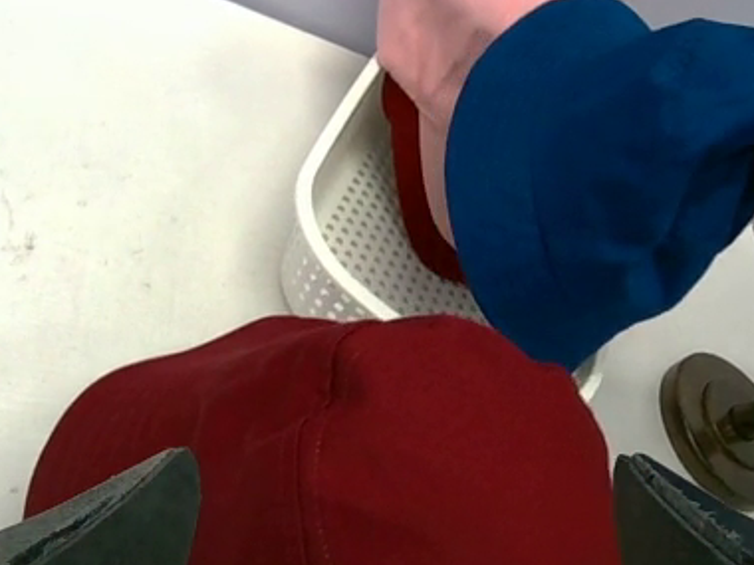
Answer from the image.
Which half of the frame is the worse place to drop a tool that must not touch the blue hat, left or right? -> Right.
If an outpainting tool extended the scene outward past the blue hat, away from the dark red cap @ x=427, y=242, which border would grow, left or right? -> Right.
